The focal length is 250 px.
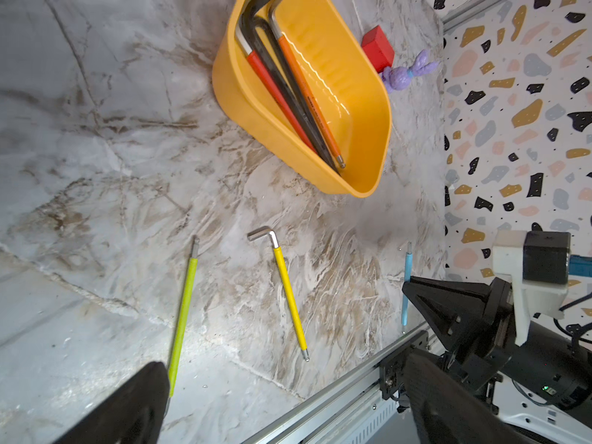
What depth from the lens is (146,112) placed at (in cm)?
21.9

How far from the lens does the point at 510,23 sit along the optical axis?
62.0 centimetres

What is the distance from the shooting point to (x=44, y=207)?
0.572 feet

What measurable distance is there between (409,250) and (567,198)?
1.213 ft

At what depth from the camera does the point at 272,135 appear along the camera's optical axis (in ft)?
0.849

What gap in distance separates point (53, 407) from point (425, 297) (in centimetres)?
35.3

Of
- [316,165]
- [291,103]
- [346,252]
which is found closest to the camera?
[316,165]

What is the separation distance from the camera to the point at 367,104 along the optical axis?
0.372 meters

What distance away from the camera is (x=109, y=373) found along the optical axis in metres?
0.196

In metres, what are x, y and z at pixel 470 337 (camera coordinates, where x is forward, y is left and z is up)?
(0.253, -0.175, -0.110)

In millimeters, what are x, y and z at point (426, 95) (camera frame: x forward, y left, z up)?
(599, -299, 273)

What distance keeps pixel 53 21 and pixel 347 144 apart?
335 millimetres

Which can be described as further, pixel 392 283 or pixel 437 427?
pixel 392 283

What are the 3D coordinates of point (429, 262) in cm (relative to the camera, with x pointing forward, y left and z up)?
(61.6, -32.4, -9.4)

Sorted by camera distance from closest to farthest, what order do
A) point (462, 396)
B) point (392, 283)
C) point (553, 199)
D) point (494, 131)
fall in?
point (462, 396)
point (392, 283)
point (553, 199)
point (494, 131)

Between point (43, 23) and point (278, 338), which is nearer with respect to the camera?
point (43, 23)

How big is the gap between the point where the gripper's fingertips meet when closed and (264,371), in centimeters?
23.6

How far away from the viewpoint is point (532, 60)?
597 mm

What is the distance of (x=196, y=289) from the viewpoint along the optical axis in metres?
0.244

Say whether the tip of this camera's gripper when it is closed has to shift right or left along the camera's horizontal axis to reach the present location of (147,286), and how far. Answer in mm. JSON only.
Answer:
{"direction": "left", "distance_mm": 129}

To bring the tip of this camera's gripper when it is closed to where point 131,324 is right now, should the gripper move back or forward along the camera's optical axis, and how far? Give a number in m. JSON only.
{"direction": "forward", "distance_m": 0.114}

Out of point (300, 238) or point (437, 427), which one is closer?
point (437, 427)

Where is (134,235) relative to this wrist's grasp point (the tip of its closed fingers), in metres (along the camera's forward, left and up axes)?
(0.117, 0.137, 0.043)

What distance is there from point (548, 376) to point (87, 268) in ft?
1.304

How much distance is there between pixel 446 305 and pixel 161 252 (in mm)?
294

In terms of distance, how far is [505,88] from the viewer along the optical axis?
2.077ft

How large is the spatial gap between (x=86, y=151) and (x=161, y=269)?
0.106m
